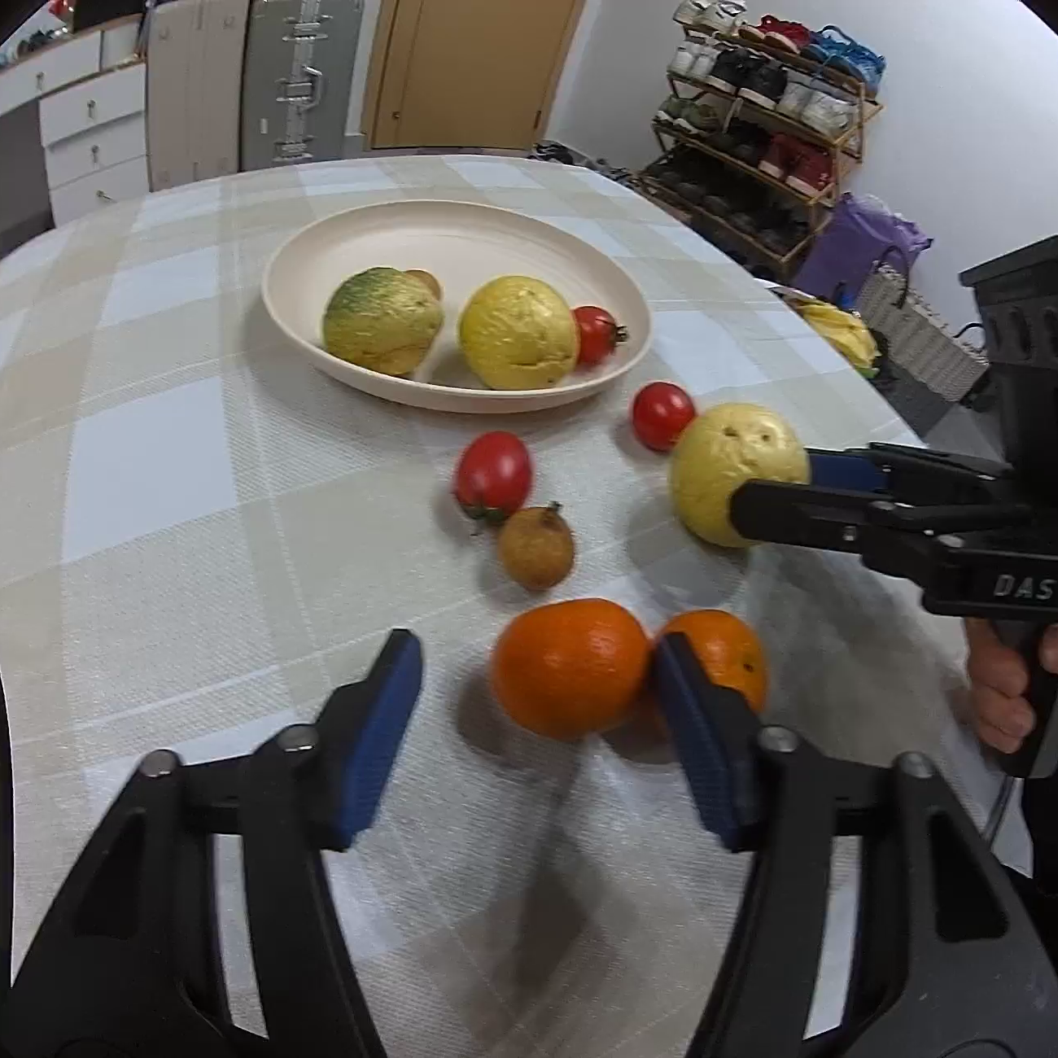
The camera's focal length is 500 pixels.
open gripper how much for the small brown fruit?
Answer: About 24 mm.
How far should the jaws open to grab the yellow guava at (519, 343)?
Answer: About 47 mm.
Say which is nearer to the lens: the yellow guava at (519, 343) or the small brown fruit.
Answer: The small brown fruit.
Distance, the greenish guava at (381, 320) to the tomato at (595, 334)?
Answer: About 101 mm.
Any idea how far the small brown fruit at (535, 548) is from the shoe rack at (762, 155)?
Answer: About 1587 mm.
